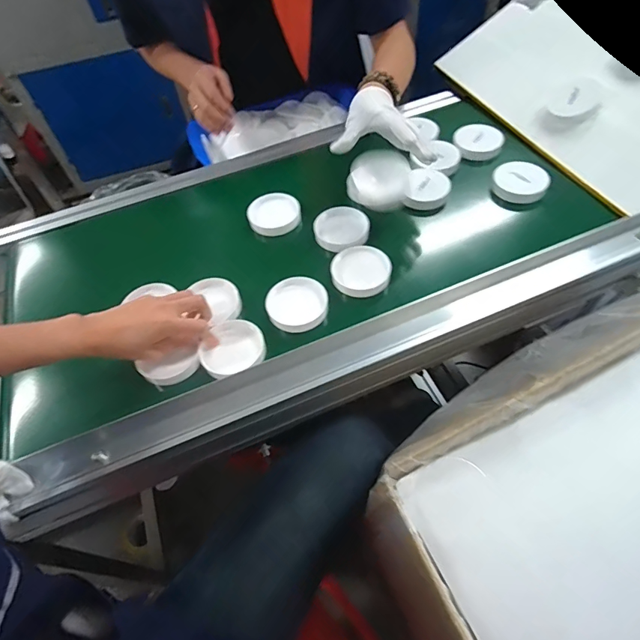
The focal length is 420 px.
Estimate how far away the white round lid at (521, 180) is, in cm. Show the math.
Edge pixels: (491, 183), (551, 183)
Real span ≈ 9.2 cm
Span in pixels = 551 - 491 = 60 px
Depth = focal length * real span / span in pixels = 420 * 9.2 / 60 = 64.4 cm
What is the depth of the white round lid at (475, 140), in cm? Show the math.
Edge pixels: (452, 141), (505, 141)
Real span ≈ 8.7 cm
Span in pixels = 505 - 452 = 53 px
Depth = focal length * real span / span in pixels = 420 * 8.7 / 53 = 68.9 cm
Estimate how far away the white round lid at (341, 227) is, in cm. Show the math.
Edge pixels: (313, 229), (369, 229)
Real span ≈ 8.4 cm
Span in pixels = 369 - 313 = 56 px
Depth = focal length * real span / span in pixels = 420 * 8.4 / 56 = 63.0 cm
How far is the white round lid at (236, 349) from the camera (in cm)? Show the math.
Edge pixels: (199, 361), (263, 334)
Real span ≈ 8.5 cm
Span in pixels = sqrt((263 - 199)^2 + (361 - 334)^2) = 69 px
Depth = focal length * real span / span in pixels = 420 * 8.5 / 69 = 51.7 cm
